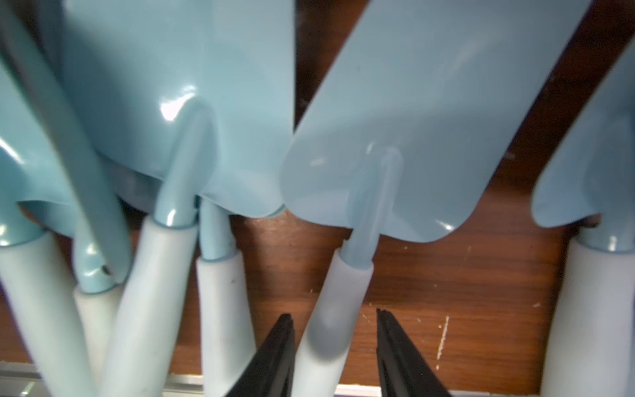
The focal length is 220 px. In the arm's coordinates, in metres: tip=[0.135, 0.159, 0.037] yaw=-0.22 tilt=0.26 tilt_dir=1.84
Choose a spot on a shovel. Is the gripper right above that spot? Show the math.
Shovel: at (428, 90)
Where the gripper would land: (331, 327)
Gap right in the image: about 0.030 m
Gap up in the image: about 0.087 m
Image right, in the arm's axes = (cos(yaw), sin(yaw)) = (cos(-0.22), sin(-0.22)) = (0.976, -0.218)
Image up, in the arm's axes = (-sin(yaw), cos(yaw)) = (0.218, 0.976)
Move = gap right * image right + gap up * image up = 0.030 * (0.976, -0.218) + 0.087 * (0.218, 0.976) = (0.048, 0.078) m
New position = tip + move = (0.135, 0.159) + (0.048, 0.078) = (0.183, 0.237) m
Distance to move = sqrt(0.048^2 + 0.078^2) = 0.092 m
Lined up (within 0.02 m)? 0.092 >= 0.02, so no
